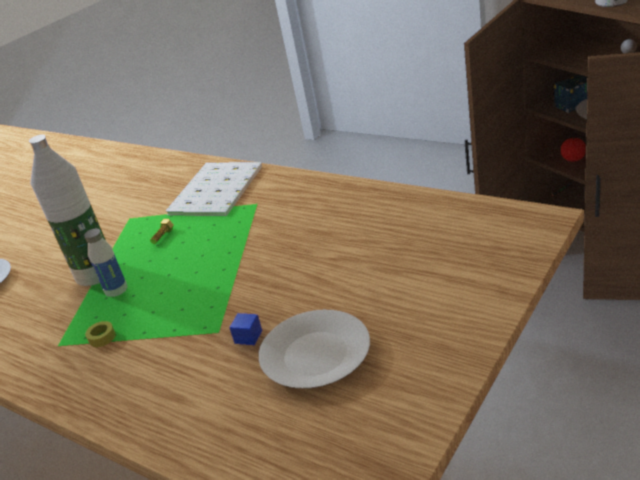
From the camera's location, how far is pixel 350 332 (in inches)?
46.74

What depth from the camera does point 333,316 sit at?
1.221m

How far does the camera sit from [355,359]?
1.127 meters

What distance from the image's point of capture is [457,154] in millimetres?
2970

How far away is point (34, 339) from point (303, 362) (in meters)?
0.542

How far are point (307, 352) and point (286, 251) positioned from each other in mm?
312

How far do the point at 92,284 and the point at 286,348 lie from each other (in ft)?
1.630

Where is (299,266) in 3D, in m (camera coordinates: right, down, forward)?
(-0.039, 0.051, 1.389)

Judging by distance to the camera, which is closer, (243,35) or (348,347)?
(348,347)

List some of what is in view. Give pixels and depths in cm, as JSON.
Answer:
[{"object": "plate", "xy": [314, 348], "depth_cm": 118.1}, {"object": "bottle", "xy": [64, 207], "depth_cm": 136.7}]

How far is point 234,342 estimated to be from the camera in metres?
1.230

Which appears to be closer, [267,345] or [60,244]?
[267,345]

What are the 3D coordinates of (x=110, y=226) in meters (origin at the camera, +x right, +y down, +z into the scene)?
(-0.481, -0.031, 1.659)

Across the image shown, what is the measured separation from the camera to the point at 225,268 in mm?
1428

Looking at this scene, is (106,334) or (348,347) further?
(106,334)

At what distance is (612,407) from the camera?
1772 mm

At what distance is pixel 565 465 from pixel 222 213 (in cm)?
97.2

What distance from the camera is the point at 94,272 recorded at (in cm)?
145.3
